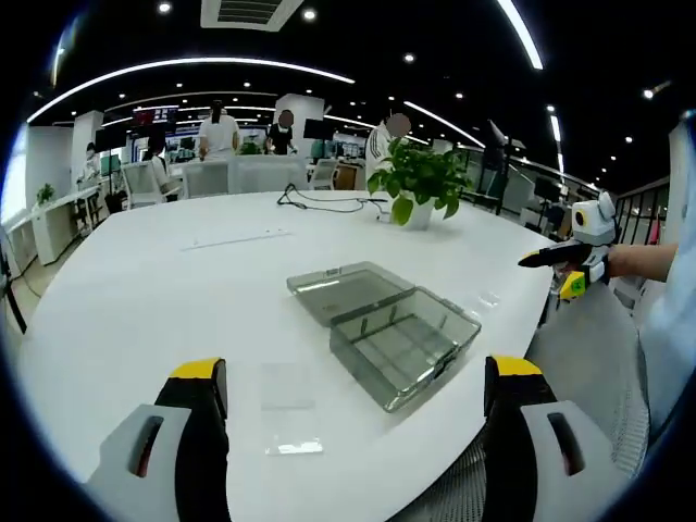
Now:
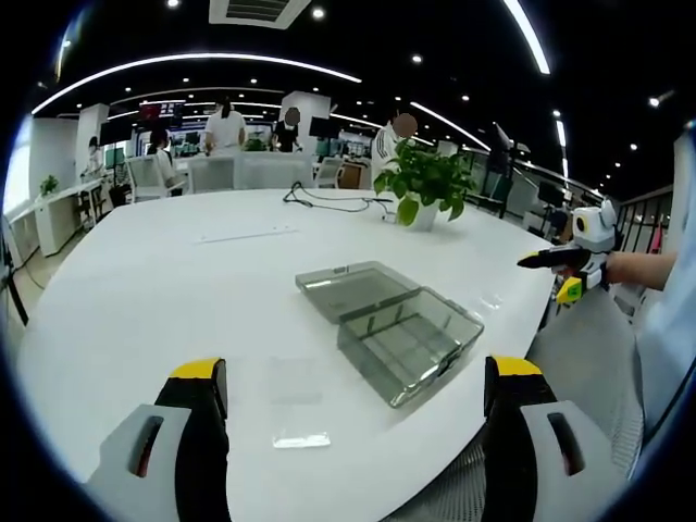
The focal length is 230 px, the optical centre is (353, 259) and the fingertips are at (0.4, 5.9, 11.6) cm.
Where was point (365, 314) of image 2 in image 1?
[358, 316]
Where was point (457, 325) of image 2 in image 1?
[453, 325]
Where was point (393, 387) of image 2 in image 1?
[386, 392]
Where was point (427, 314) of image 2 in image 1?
[423, 315]
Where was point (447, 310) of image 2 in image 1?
[443, 310]
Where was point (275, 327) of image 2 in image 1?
[267, 332]
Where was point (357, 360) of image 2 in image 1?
[350, 364]
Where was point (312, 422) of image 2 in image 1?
[306, 428]
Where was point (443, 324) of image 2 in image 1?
[439, 324]
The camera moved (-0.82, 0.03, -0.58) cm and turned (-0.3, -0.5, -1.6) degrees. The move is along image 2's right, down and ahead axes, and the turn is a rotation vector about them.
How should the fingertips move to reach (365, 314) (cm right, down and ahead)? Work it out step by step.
Same point in image 1: (358, 316)
Lens distortion: small
With the camera's turn undone = (358, 316) rotated by (0.3, 0.5, 1.6) degrees = (358, 315)
Parallax in x = 358 - 365 = -7 px, too small to triangulate
Estimated depth ≈ 27.7 cm
Right of the camera ≈ 1.5 cm
Down from the camera ≈ 6.8 cm
Offset = (right, down, depth) - fingertips = (1.5, 6.8, 27.7) - (0.4, 5.9, 11.6) = (1.1, 0.9, 16.1) cm
If I closed now, would that point be between the fingertips? no
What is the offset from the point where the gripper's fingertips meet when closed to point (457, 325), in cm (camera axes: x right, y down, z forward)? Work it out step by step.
Same point in image 1: (453, 325)
Lens distortion: small
With the camera's turn undone = (453, 325) rotated by (0.3, 0.5, 1.6) degrees = (453, 327)
Parallax in x = 453 - 457 = -4 px, too small to triangulate
Estimated depth ≈ 29.1 cm
Right of the camera ≈ 14.6 cm
Down from the camera ≈ 9.4 cm
Offset = (right, down, depth) - fingertips = (14.6, 9.4, 29.1) - (0.4, 5.9, 11.6) = (14.2, 3.5, 17.5) cm
If I closed now, would that point be between the fingertips? no
